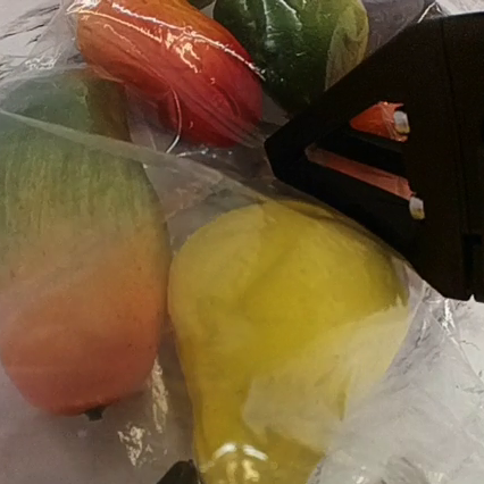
If the image were mirrored left to right before planning, on which side, left or right, would the green-to-red mango at 66,274 appear?
Right
When the yellow pear at 281,319 is spotted before the green-to-red mango at 66,274 during a straight side-to-side glance across the photo, toward which side, left or right, is the glance moving?
Left
